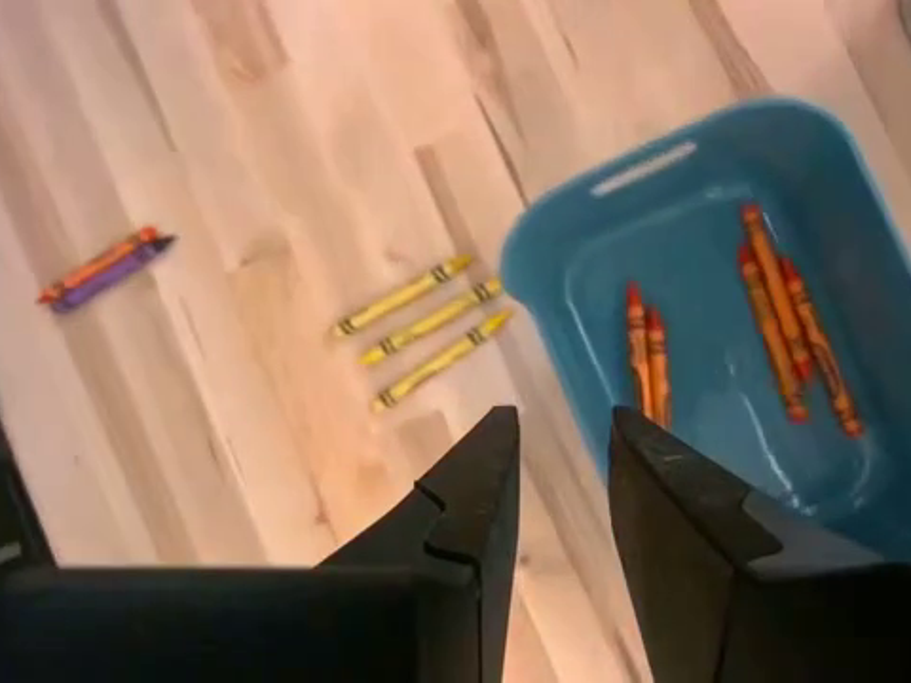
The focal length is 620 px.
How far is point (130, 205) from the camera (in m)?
0.372
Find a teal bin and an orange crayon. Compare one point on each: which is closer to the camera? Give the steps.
Teal bin: pixel (906, 486), depth ≈ 27.4 cm
Orange crayon: pixel (758, 295), depth ≈ 30.2 cm
Comparison: 27.4 < 30.2
Closer: teal bin
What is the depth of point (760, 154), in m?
0.270
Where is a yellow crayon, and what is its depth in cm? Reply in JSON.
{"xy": [437, 276], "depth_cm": 33.6}
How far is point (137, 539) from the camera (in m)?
0.378
